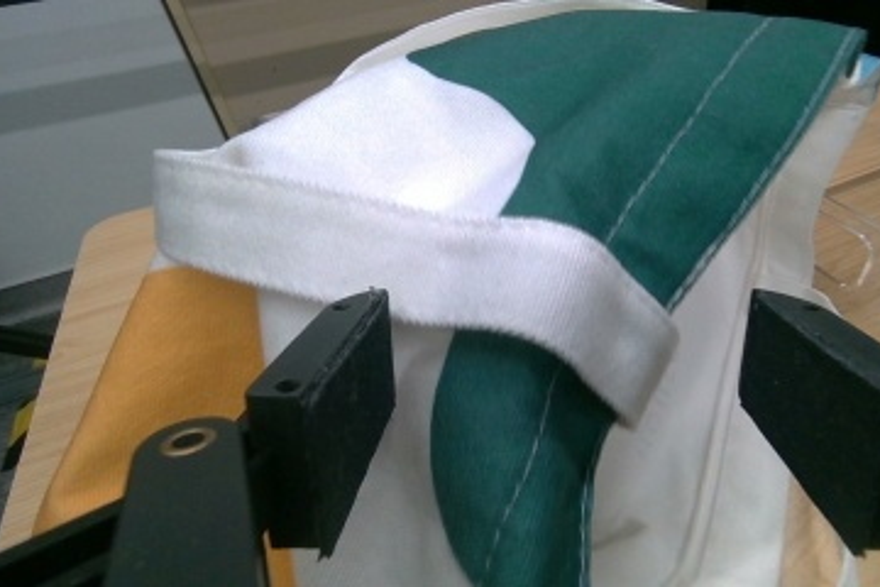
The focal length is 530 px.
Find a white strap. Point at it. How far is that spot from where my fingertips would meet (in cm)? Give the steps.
Where the fingertips would meet: at (556, 328), depth ≈ 11.4 cm
White strap: at (512, 275), depth ≈ 9.3 cm
Forward = object depth - fingertip depth = 9.3 - 11.4 = -2.1 cm
Right of the fingertips ≈ -0.9 cm
Down from the fingertips ≈ -1.1 cm
Total distance = sqrt(forward^2 + right^2 + down^2) = sqrt((-2.1)^2 + (-0.9)^2 + (-1.1)^2) = 2.5 cm
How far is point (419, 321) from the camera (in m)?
0.09
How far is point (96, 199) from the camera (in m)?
1.25
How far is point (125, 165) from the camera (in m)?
1.24
